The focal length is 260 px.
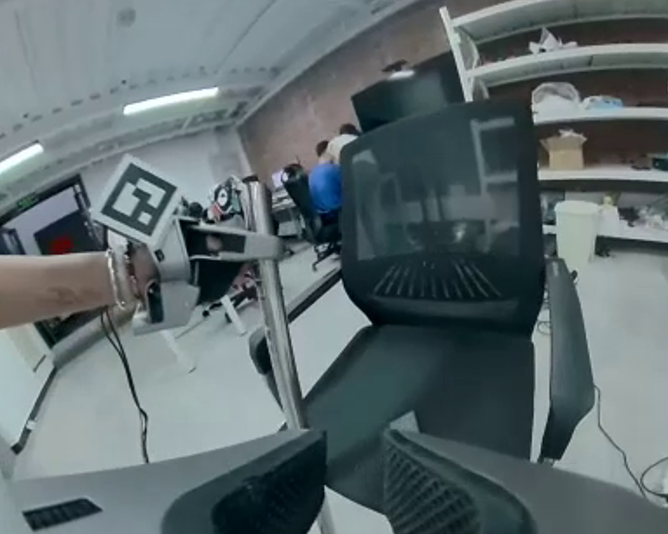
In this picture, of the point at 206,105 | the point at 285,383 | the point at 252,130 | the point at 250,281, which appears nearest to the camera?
the point at 285,383

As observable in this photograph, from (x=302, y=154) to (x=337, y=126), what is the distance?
90.1 cm

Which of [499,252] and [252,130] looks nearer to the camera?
[499,252]

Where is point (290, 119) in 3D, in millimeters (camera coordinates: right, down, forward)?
(-732, -2455, 4179)

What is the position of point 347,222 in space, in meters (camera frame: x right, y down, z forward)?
(0.038, -0.123, 0.731)

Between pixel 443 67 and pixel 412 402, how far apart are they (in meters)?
2.691

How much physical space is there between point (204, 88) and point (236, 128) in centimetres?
226.1

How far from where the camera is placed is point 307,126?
3.986 meters

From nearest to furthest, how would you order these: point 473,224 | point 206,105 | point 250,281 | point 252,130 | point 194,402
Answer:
point 473,224
point 194,402
point 250,281
point 206,105
point 252,130

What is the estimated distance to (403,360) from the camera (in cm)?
60.2

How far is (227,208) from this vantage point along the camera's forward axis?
95.25 inches

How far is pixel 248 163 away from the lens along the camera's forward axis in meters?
5.541

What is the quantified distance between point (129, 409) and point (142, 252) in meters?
2.248

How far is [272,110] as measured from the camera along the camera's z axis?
4386 mm

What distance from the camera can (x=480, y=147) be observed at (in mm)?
504

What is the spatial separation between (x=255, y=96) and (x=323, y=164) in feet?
9.804

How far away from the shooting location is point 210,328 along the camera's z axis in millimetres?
2428

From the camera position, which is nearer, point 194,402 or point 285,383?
point 285,383

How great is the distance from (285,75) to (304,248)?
9.119ft

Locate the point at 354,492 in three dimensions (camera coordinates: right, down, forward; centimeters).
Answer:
(3.0, 37.0, 34.2)

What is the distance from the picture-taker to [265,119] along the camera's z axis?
4.592 m

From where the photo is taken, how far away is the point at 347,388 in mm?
574

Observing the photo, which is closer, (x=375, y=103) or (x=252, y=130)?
(x=375, y=103)
